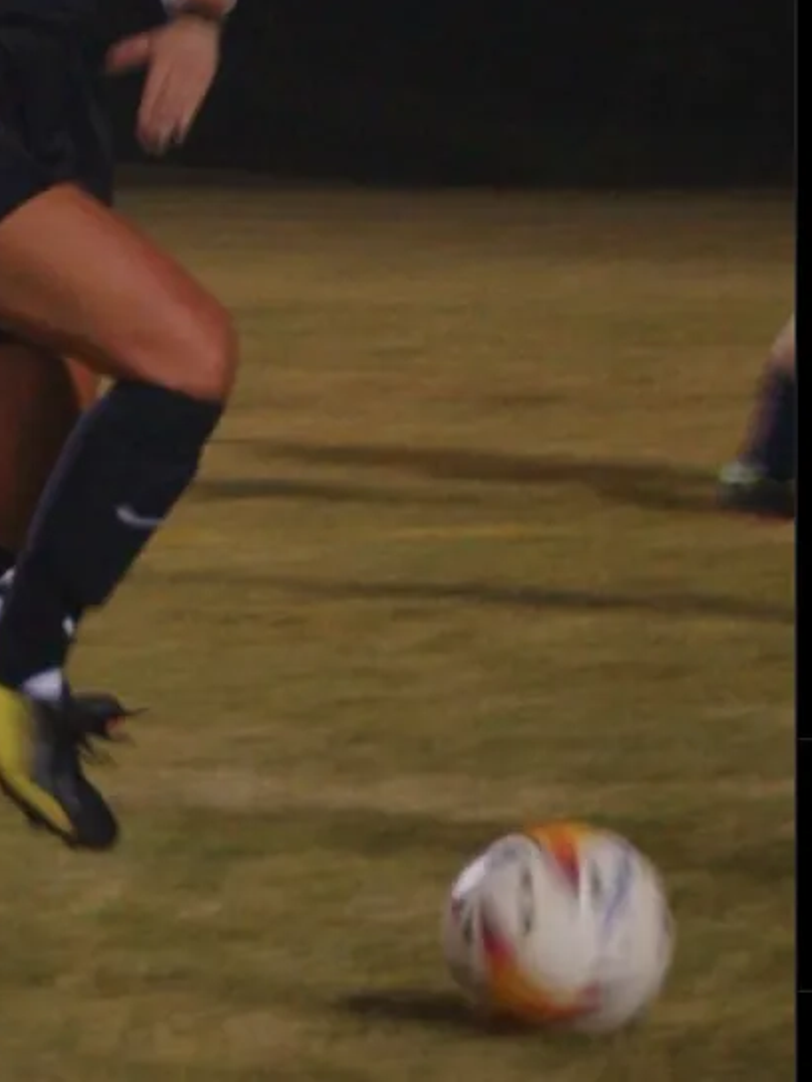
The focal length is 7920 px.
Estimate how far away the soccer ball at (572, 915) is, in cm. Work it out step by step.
Edge pixels: (443, 928), (672, 928)
Physical size ≈ 25.8 cm
Size in the image = 672 - 443 = 229 px
Distance from the camera = focal length · physical size / size in the image = 7920 · 25.8 / 229 = 892.3 cm
